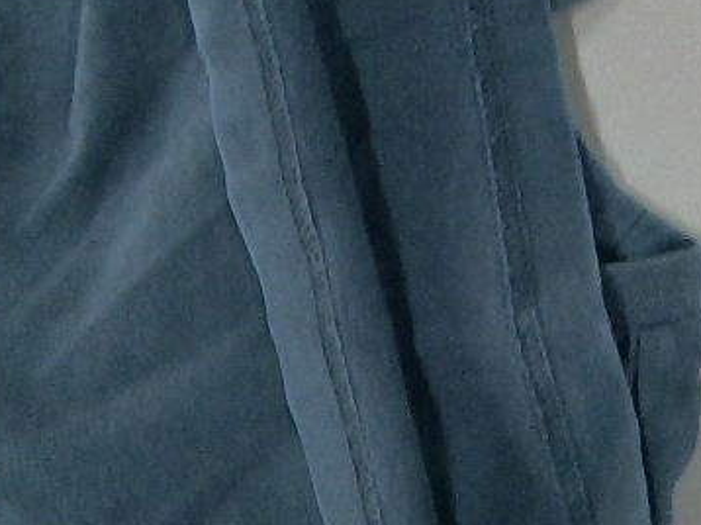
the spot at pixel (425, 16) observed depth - 24.1 cm
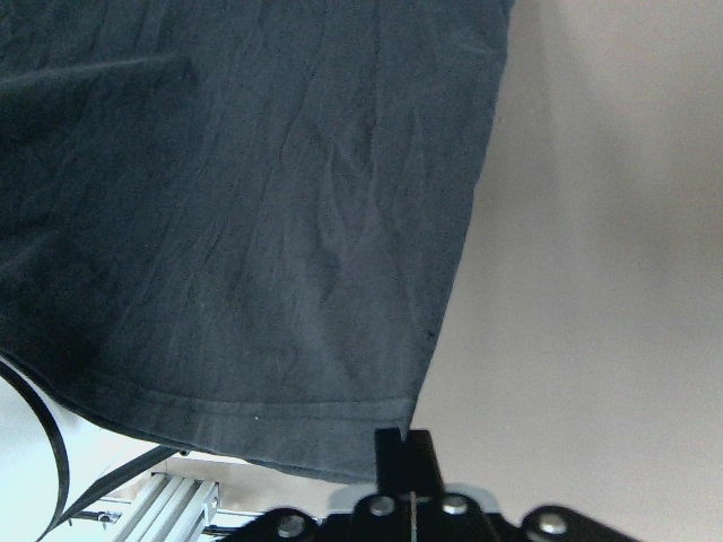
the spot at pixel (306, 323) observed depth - 28.6 cm
